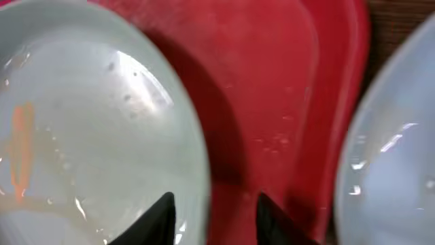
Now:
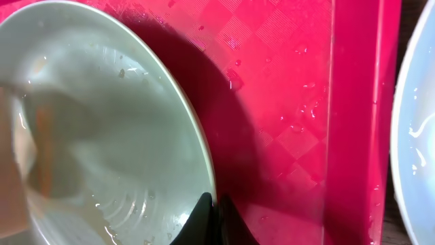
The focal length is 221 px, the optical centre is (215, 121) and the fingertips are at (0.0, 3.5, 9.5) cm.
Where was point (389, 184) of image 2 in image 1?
[331, 202]
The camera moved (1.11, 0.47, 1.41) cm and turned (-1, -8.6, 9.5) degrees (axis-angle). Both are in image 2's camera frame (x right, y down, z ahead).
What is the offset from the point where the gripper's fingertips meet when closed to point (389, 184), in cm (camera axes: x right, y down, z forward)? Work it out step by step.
Same point in image 1: (331, 202)
Lens distortion: small
Without the rotation = (331, 202) rotated by (1, 8.6, -9.5) degrees = (390, 181)
Shift in y = 181 - 184 = -3 px, too small to triangulate
Depth ≈ 7.7 cm
Right of the camera = (x - centre x) × depth / focal length = (389 - 215) × 7.7 / 221 = 6.1 cm
Down from the camera = (y - centre y) × depth / focal length = (184 - 121) × 7.7 / 221 = 2.2 cm
From the fingertips = (right, down, depth) - fingertips = (6.1, 2.2, 7.7) - (0.0, 3.5, 9.5) = (6.1, -1.3, -1.8) cm
Between the fingers? no
